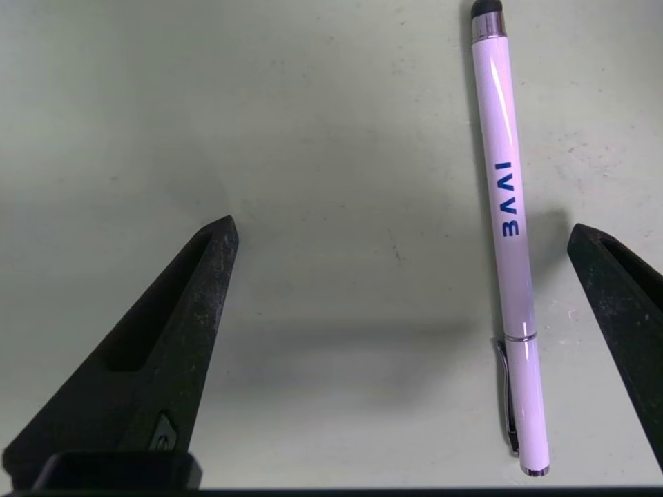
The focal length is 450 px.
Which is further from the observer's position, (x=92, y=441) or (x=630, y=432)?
(x=630, y=432)

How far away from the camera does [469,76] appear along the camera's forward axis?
11.6 centimetres

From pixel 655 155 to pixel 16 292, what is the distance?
18.5cm

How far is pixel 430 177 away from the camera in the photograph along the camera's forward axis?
12.2 centimetres

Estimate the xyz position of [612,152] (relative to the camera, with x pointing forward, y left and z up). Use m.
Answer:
(0.118, -0.079, 0.027)

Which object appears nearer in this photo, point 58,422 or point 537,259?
point 58,422

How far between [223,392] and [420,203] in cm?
8.2

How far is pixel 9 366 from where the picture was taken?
0.138 meters

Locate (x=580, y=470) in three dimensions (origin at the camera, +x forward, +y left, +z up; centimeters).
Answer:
(13.8, -8.2, -7.3)

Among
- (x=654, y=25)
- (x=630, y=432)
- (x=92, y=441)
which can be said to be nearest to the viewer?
(x=92, y=441)

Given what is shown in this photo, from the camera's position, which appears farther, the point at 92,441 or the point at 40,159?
the point at 40,159

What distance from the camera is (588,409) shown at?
0.134 metres

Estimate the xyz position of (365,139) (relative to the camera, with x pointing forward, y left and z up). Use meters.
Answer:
(0.121, -0.009, 0.029)

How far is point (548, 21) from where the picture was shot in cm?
11.3

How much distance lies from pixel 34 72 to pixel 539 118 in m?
0.134

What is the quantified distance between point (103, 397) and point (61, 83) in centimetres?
9.0

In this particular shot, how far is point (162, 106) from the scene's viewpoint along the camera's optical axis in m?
0.121

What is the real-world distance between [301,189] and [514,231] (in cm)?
5.9

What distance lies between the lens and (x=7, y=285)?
0.133m

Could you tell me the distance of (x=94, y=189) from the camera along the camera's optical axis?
0.415 ft

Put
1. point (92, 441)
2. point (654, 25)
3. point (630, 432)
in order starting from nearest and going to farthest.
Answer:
point (92, 441)
point (654, 25)
point (630, 432)

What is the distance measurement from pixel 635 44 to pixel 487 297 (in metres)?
0.079

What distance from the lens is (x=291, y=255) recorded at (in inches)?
5.03
